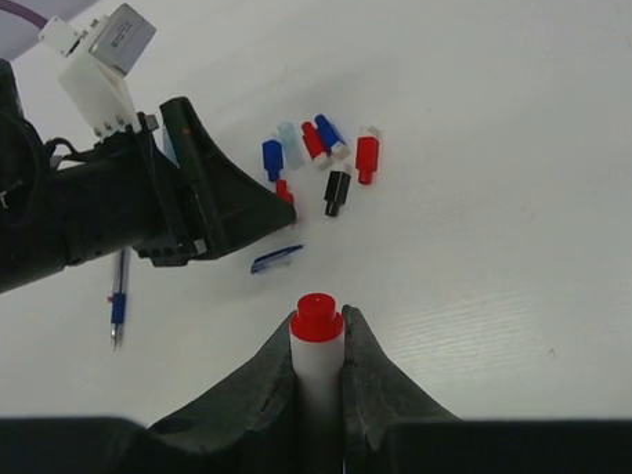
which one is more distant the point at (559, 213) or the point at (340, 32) The point at (340, 32)
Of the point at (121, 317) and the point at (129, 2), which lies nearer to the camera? The point at (121, 317)
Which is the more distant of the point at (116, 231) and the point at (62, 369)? The point at (62, 369)
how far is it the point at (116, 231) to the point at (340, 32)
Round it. Approx. 10 inches
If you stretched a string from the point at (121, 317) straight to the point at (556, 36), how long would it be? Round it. Approx. 17 inches
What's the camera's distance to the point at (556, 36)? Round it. Approx. 14 inches
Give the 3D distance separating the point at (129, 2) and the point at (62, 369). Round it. Approx. 16 inches
